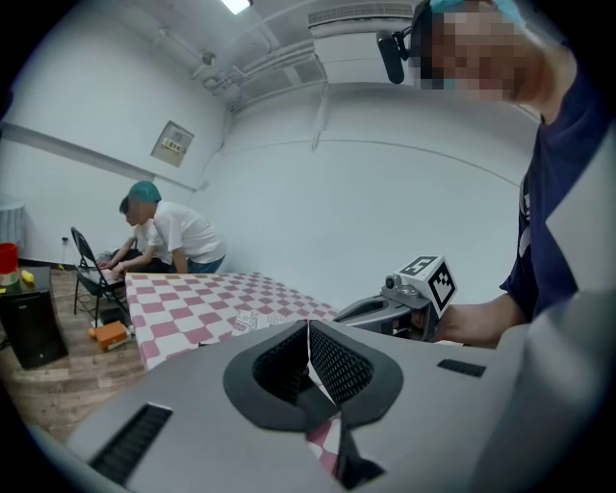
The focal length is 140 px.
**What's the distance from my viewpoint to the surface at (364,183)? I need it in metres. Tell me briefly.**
1.029 m.

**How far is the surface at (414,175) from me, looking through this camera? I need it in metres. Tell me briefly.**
Roughly 0.884 m.

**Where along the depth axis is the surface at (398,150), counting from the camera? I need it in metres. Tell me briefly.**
About 0.936 m.

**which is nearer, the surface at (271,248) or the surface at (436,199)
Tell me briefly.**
The surface at (436,199), I think.

